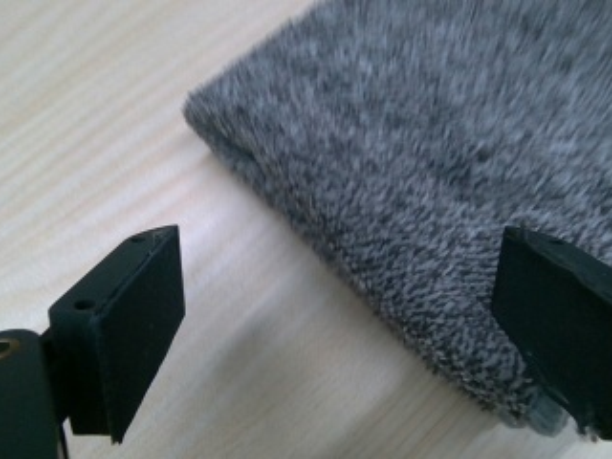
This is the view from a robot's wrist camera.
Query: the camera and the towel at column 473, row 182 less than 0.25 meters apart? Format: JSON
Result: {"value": true}
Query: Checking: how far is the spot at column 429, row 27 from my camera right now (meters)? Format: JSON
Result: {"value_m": 0.143}
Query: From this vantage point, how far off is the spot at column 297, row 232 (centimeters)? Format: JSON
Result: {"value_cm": 13.2}
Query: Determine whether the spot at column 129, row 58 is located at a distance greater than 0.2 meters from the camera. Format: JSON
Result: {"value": false}
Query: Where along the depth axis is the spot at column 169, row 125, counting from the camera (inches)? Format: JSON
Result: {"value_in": 6.1}
